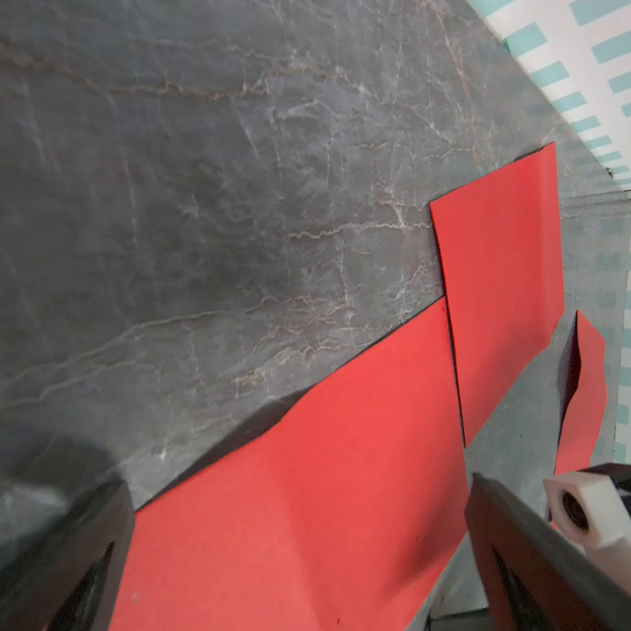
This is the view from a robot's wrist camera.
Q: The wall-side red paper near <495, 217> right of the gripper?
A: yes
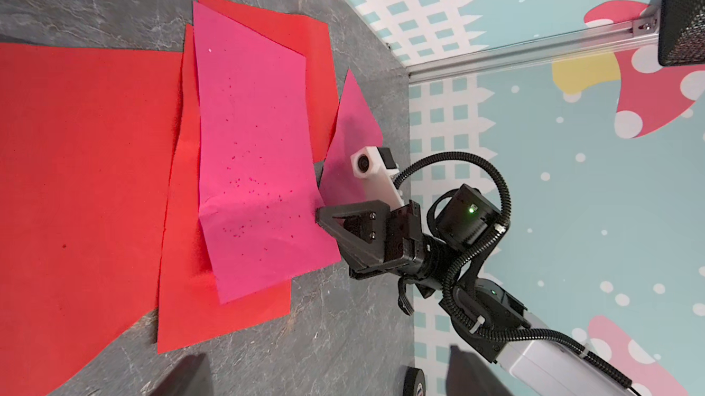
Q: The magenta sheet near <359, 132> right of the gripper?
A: yes
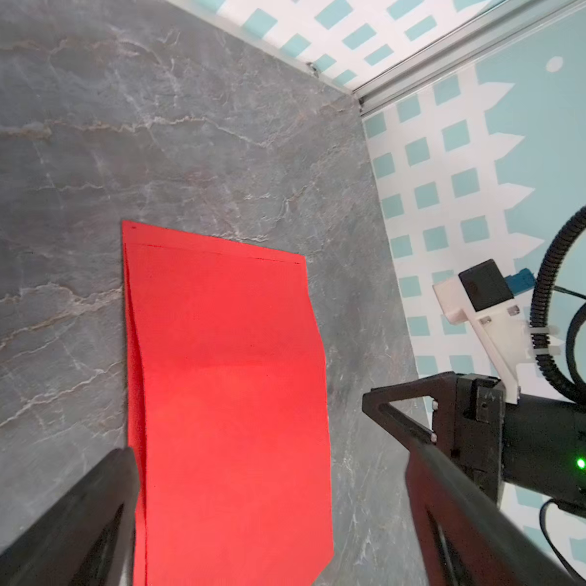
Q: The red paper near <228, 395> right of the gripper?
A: no
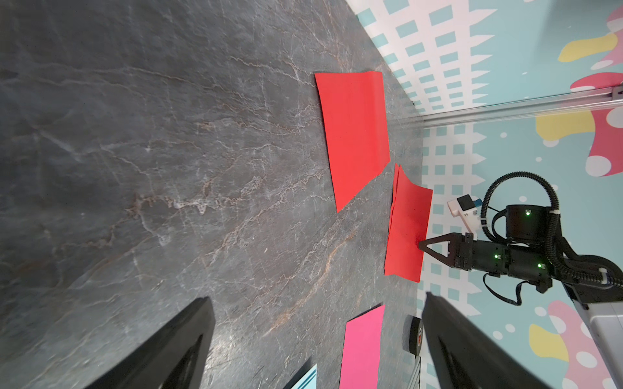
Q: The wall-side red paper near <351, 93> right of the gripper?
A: yes
